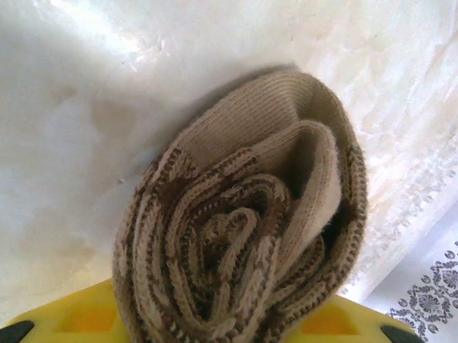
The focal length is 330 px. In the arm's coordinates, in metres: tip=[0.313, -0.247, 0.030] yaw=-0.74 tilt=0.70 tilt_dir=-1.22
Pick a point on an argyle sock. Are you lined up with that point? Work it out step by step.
Argyle sock: pixel (242, 241)
Where the gripper would land, going straight down: (172, 246)
Offset right in the picture ≈ 0.001 m
Offset up in the picture ≈ 0.032 m
Picture right, in the arm's axes = (cos(yaw), sin(yaw)) = (cos(-0.74), sin(-0.74)) = (0.738, -0.674)
Picture up, in the arm's axes = (-sin(yaw), cos(yaw)) = (0.674, 0.738)
Move = offset right × picture right + offset up × picture up = 0.001 × (0.738, -0.674) + 0.032 × (0.674, 0.738) = (0.022, 0.023) m
New position = tip + move = (0.313, -0.247) + (0.022, 0.023) = (0.335, -0.224) m
Length of the move = √(0.022² + 0.023²) = 0.032 m
Lined up (within 0.02 m)? 0.032 ≥ 0.02, so no
